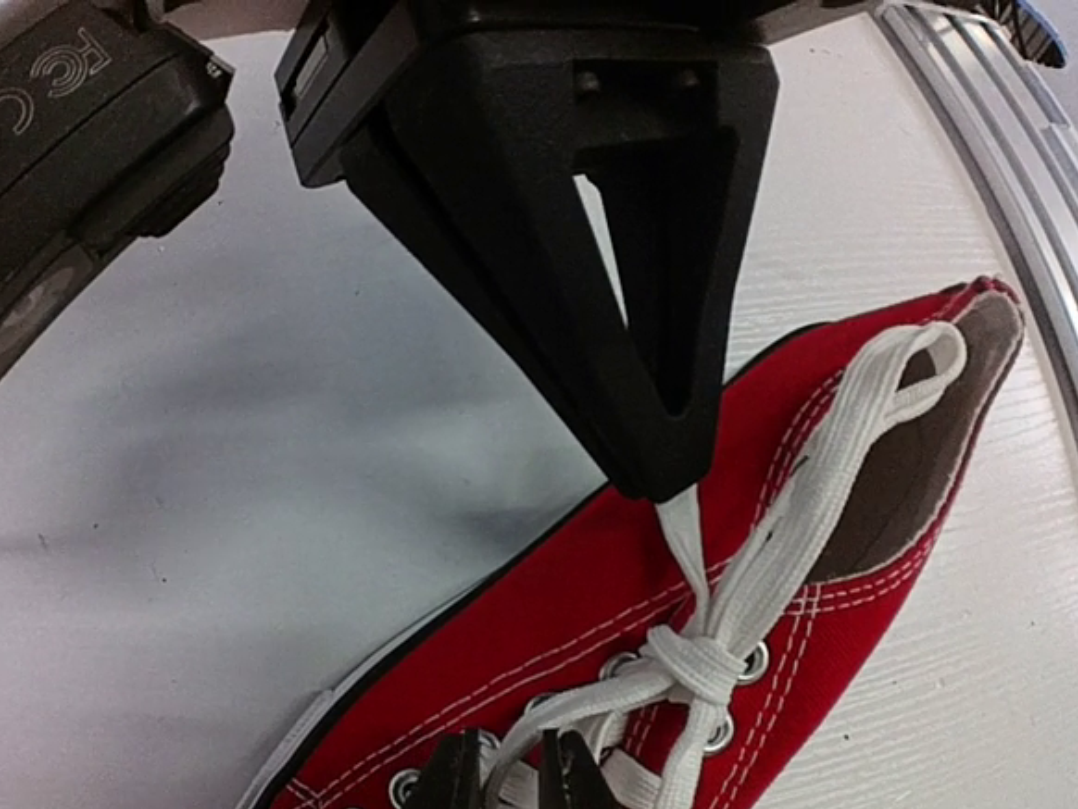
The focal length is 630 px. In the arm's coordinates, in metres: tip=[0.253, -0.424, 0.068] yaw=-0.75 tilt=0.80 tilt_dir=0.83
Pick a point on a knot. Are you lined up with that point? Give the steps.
Knot: pixel (701, 665)
Where the gripper would land if lowered vertically: (522, 716)
Error right in the picture ≈ 0.029 m
Error up in the picture ≈ 0.014 m
Picture right, in the arm's axes = (cos(yaw), sin(yaw)) = (cos(-0.75), sin(-0.75)) = (0.732, -0.682)
Picture up, in the arm's axes = (-sin(yaw), cos(yaw)) = (0.682, 0.732)
Move = error right * picture right + error up * picture up = 0.029 * (0.732, -0.682) + 0.014 * (0.682, 0.732) = (0.031, -0.010) m
New position = tip + move = (0.253, -0.424) + (0.031, -0.010) = (0.284, -0.434) m
Distance to move = sqrt(0.031^2 + (-0.010)^2) = 0.033 m
Lined up (within 0.02 m)? 0.033 >= 0.02, so no
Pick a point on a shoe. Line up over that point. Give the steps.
Shoe: pixel (691, 630)
Where the gripper would land if lowered vertically: (522, 716)
Error right in the picture ≈ 0.030 m
Error up in the picture ≈ 0.019 m
Picture right, in the arm's axes = (cos(yaw), sin(yaw)) = (cos(-0.75), sin(-0.75)) = (0.732, -0.682)
Picture up, in the arm's axes = (-sin(yaw), cos(yaw)) = (0.682, 0.732)
Move = error right * picture right + error up * picture up = 0.030 * (0.732, -0.682) + 0.019 * (0.682, 0.732) = (0.035, -0.007) m
New position = tip + move = (0.253, -0.424) + (0.035, -0.007) = (0.288, -0.431) m
Distance to move = sqrt(0.035^2 + (-0.007)^2) = 0.036 m
Already lined up (within 0.02 m)? 0.036 >= 0.02, so no
